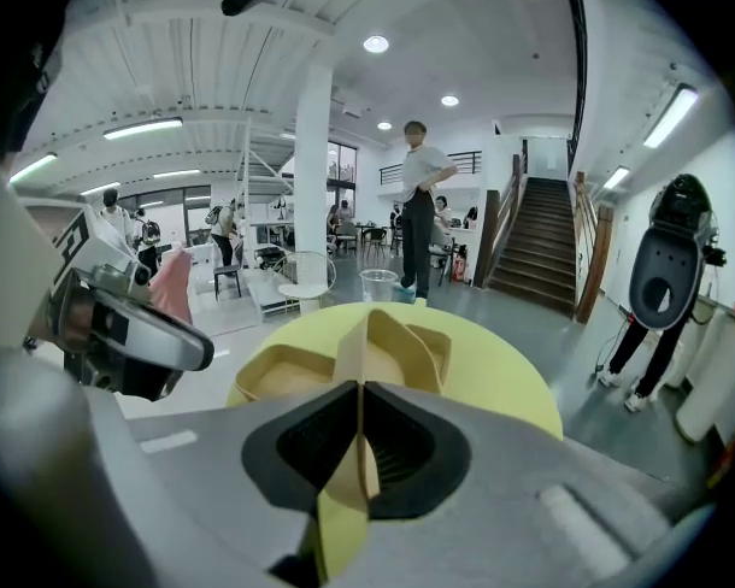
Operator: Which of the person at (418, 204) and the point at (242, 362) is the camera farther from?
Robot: The person at (418, 204) is further.
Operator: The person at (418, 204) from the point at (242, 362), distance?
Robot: roughly 1.9 metres
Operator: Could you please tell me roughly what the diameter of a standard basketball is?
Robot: About 24 centimetres
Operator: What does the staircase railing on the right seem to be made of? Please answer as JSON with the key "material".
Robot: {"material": "wood"}
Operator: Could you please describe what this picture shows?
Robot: A wide-angle view from a robot's gripper shows a bright indoor space with a round yellow table in front, several people around the room, and a staircase at the back right.
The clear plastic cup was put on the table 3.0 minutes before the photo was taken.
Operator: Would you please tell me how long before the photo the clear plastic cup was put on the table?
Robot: The clear plastic cup was put on the table 3.0 minutes before the photo.
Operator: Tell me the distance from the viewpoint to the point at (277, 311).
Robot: About 2.0 metres.
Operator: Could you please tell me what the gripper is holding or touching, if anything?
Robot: The gripper is holding the edge of a tan, tray-like container with compartments.
